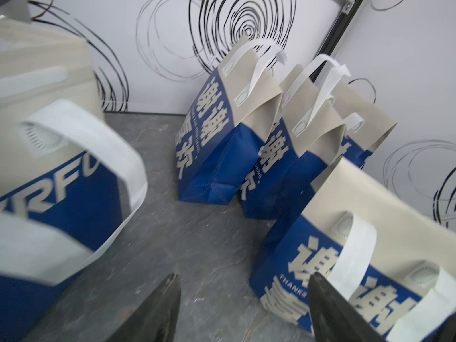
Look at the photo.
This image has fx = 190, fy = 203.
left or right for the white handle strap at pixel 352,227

right

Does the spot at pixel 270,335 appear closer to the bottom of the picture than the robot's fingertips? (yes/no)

yes

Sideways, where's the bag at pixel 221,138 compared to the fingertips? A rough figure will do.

3 cm left

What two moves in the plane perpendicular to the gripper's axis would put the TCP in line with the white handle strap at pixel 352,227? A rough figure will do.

11 cm right and 4 cm down

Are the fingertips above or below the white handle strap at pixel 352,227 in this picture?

below

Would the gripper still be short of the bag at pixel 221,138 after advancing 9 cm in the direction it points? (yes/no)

yes

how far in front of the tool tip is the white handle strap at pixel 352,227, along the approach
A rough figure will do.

9 cm

